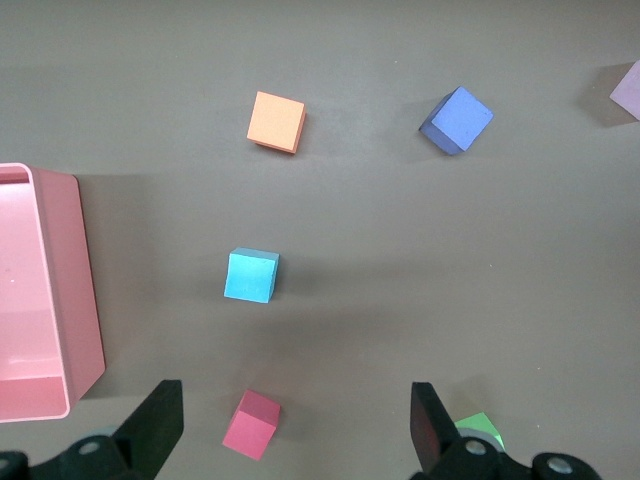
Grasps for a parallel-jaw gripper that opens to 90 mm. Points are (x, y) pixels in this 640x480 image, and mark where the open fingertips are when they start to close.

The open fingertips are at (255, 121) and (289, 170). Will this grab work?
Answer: No

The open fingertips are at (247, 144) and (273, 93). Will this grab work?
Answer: Yes

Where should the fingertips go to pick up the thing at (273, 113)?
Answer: [[248, 117], [307, 133]]

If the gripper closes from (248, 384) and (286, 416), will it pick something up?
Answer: No

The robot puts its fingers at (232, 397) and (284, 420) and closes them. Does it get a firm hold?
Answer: Yes

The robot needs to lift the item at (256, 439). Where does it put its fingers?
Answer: [[227, 412], [276, 433]]

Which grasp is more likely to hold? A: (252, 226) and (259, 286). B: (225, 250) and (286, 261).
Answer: B

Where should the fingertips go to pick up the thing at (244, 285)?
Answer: [[224, 268], [281, 278]]

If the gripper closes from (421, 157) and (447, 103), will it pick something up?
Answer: No

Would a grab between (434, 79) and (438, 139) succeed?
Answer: No

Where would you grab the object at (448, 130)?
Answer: [[429, 104], [479, 138]]

